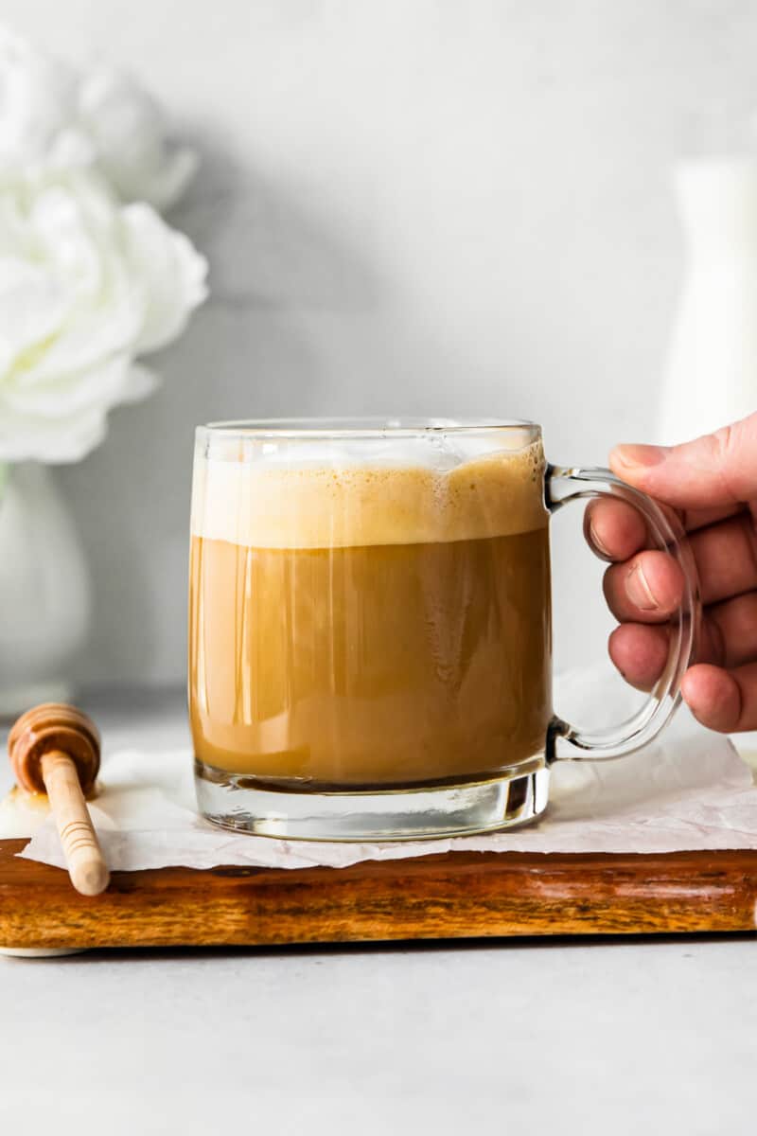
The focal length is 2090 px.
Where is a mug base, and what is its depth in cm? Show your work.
Location: (373, 806)
Endpoints: (202, 808), (546, 806)
Size in pixels = √((546 - 202)² + (808 - 806)²) = 344 px
Physical size ≈ 7.9 cm
Depth = focal length · physical size / size in pixels = 2090 · 7.9 / 344 = 48.0 cm
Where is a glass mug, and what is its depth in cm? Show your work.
Location: (387, 627)
Endpoints: (189, 644), (697, 600)
Size in pixels = √((697 - 189)² + (644 - 600)²) = 510 px
Physical size ≈ 11.6 cm
Depth = focal length · physical size / size in pixels = 2090 · 11.6 / 510 = 47.5 cm
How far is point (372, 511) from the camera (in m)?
0.469
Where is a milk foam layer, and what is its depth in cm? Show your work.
Location: (365, 500)
Endpoints: (192, 506), (542, 496)
Size in pixels = √((542 - 192)² + (506 - 496)²) = 350 px
Physical size ≈ 8.0 cm
Depth = focal length · physical size / size in pixels = 2090 · 8.0 / 350 = 47.8 cm
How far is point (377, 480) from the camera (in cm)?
46.9
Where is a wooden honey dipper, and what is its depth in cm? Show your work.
Location: (64, 782)
Endpoints: (42, 706), (95, 893)
Size in pixels = √((95 - 42)² + (893 - 706)²) = 194 px
Physical size ≈ 4.9 cm
Depth = focal length · physical size / size in pixels = 2090 · 4.9 / 194 = 52.8 cm
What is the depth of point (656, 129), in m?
0.724
